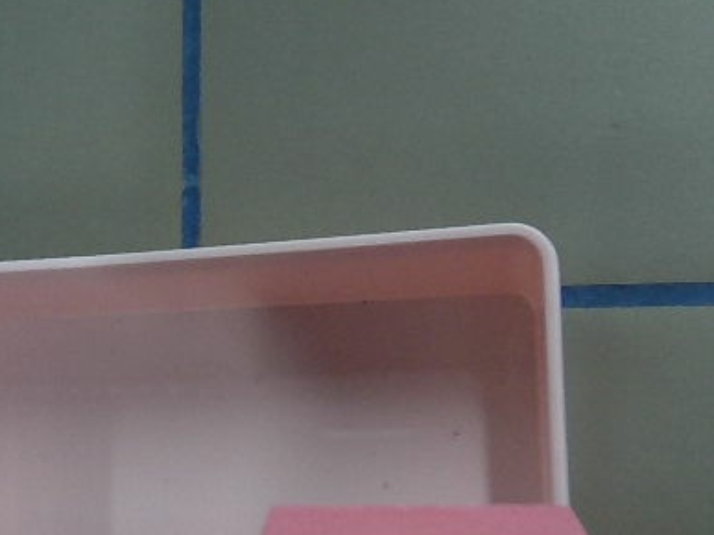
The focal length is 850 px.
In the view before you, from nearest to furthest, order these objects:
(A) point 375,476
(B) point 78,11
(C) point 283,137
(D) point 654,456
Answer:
(D) point 654,456 → (A) point 375,476 → (C) point 283,137 → (B) point 78,11

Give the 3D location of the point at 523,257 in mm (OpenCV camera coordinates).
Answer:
(61, -4, 313)

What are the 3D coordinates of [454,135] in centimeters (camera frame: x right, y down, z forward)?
(4.5, -6.1, 40.0)

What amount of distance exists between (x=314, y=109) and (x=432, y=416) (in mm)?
157

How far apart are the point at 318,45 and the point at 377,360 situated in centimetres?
15.6

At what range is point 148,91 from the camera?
0.442 metres

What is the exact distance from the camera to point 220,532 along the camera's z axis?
1.302ft

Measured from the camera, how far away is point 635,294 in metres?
0.371

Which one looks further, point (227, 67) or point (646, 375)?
point (227, 67)

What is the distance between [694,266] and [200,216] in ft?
0.757

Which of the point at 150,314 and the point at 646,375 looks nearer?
the point at 646,375

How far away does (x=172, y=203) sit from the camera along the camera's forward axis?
429 mm

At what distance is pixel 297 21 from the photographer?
1.401 ft

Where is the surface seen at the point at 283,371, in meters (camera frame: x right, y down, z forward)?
(-0.035, 0.049, 0.400)

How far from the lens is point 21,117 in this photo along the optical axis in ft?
1.502

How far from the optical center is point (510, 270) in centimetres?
34.0

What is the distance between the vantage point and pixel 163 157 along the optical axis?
434mm

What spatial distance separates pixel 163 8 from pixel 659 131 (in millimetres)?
252

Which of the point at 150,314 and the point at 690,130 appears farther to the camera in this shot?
the point at 150,314

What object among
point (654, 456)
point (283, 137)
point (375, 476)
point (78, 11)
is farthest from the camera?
point (78, 11)

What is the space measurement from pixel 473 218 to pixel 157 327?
0.532ft

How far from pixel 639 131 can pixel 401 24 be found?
121 mm

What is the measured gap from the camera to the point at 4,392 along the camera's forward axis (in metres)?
0.435
